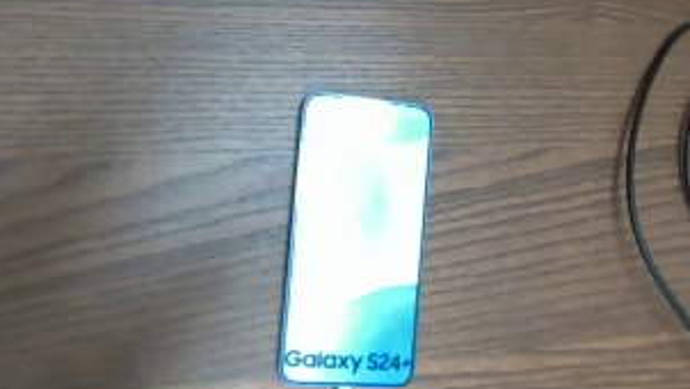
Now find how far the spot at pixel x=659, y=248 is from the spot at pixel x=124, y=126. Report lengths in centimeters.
Around 33.4 cm
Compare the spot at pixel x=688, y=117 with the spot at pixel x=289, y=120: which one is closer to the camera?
The spot at pixel x=289, y=120
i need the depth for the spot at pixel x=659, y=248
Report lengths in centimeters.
Around 47.1 cm
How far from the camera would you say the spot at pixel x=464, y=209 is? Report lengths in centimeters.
Around 43.9 cm
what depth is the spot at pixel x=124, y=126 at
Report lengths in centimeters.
Around 39.3 cm
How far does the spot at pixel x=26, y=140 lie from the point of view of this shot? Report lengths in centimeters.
Around 38.1 cm
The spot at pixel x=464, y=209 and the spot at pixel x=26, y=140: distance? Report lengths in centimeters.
Around 24.3 cm
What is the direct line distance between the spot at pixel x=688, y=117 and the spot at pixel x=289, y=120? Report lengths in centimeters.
Around 26.5 cm
